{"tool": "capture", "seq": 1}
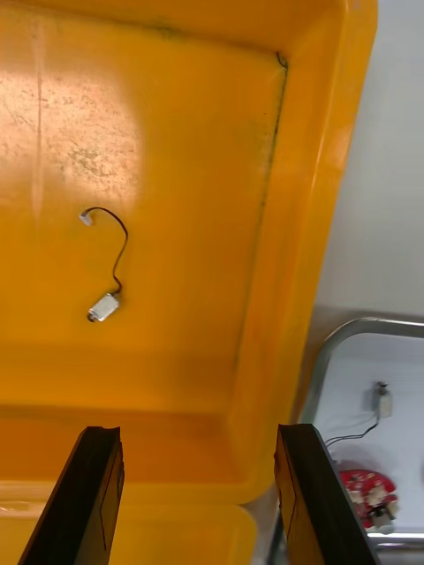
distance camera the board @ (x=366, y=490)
303 millimetres
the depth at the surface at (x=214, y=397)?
280 millimetres
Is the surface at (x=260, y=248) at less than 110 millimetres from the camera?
nope
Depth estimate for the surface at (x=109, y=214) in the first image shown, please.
235 millimetres
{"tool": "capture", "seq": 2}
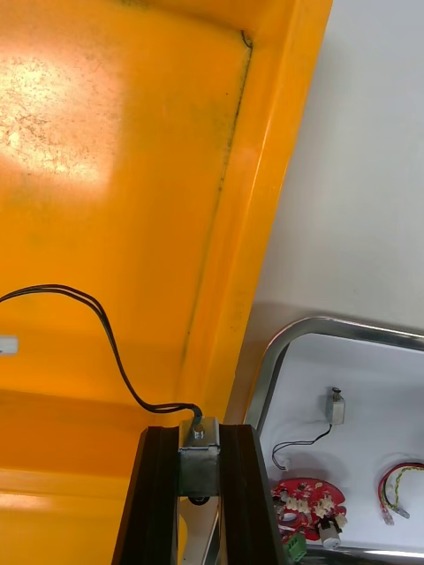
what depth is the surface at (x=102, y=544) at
297 millimetres
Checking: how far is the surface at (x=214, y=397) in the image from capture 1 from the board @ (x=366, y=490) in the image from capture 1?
164 millimetres
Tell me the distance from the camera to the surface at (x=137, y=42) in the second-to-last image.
212 millimetres
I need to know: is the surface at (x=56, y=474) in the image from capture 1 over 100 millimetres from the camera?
yep
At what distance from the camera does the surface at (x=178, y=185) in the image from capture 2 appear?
230 millimetres
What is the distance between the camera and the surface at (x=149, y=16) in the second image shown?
205 millimetres
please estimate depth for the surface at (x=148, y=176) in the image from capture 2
227 millimetres
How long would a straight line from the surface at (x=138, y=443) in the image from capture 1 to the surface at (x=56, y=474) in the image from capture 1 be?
56 millimetres
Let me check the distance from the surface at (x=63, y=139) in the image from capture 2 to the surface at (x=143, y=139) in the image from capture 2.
50 millimetres
